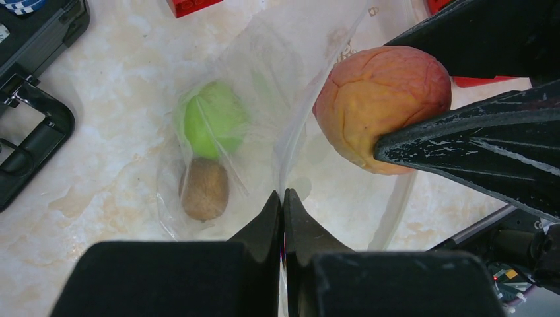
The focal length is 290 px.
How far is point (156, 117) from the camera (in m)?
0.33
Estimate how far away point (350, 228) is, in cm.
39.4
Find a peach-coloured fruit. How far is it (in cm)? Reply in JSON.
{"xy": [385, 92], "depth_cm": 11.9}
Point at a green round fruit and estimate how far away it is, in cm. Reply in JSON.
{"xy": [216, 117], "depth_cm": 30.6}
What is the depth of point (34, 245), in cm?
28.9
